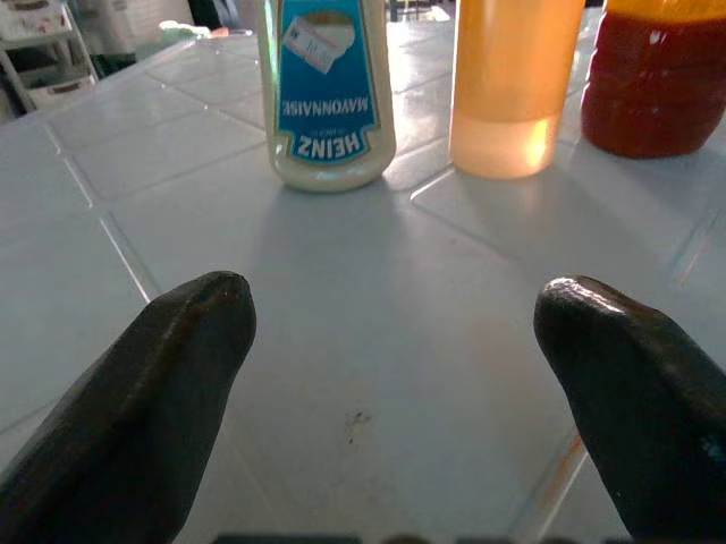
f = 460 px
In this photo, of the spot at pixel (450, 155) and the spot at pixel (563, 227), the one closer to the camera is the spot at pixel (563, 227).
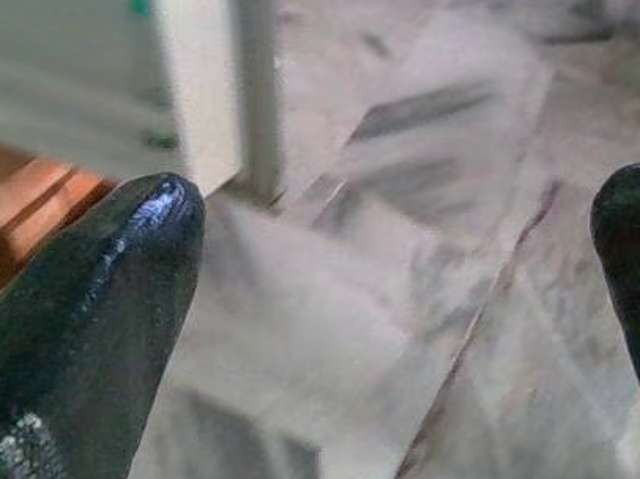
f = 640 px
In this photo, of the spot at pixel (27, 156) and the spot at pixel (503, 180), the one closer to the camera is the spot at pixel (27, 156).
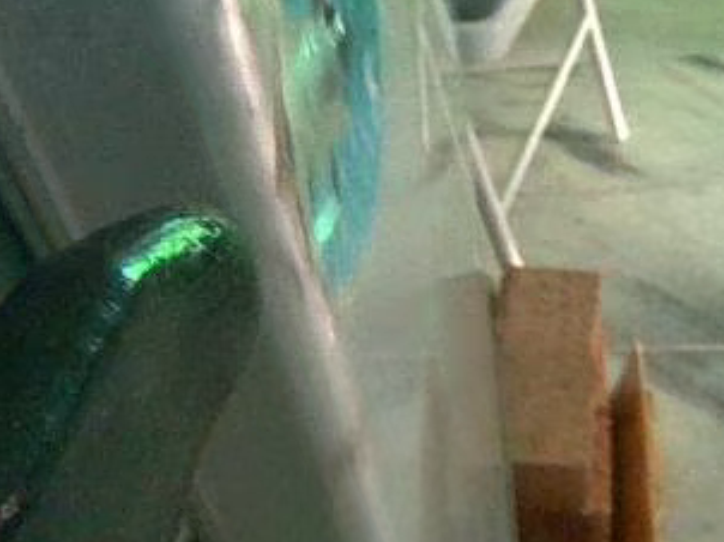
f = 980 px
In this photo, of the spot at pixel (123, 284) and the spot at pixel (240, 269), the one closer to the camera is the spot at pixel (123, 284).
